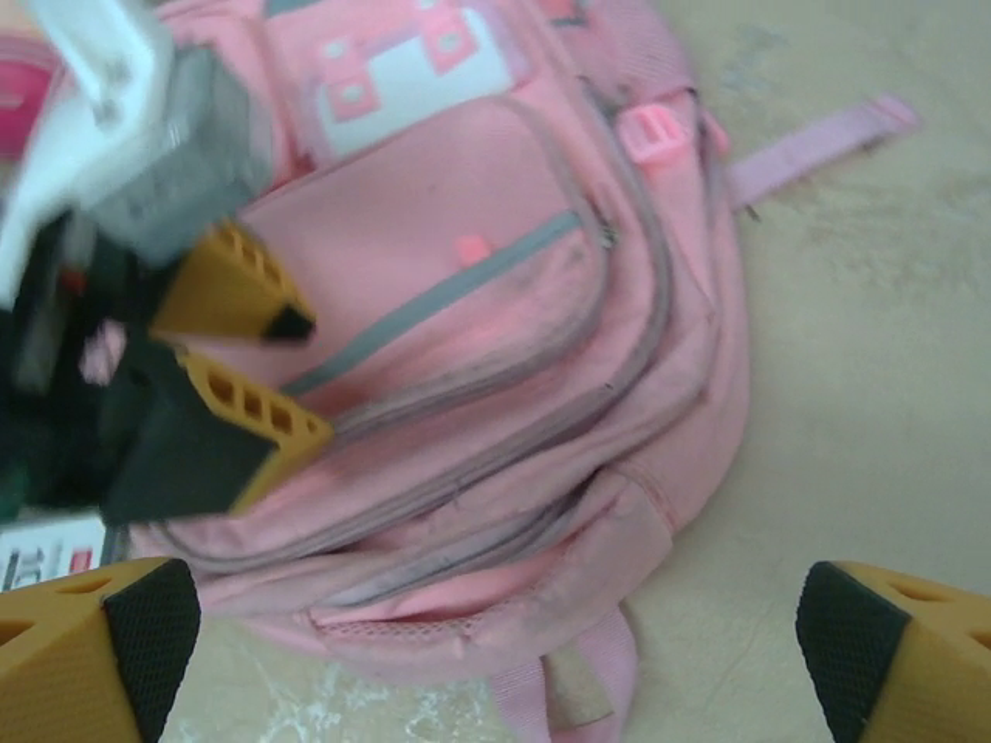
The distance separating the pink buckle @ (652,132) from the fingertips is 10 in.
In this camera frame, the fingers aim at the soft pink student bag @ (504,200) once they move up.
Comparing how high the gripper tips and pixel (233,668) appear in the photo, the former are higher.
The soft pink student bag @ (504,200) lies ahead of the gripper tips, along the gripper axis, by 8 in.
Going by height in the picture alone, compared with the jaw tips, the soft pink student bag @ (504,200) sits higher.
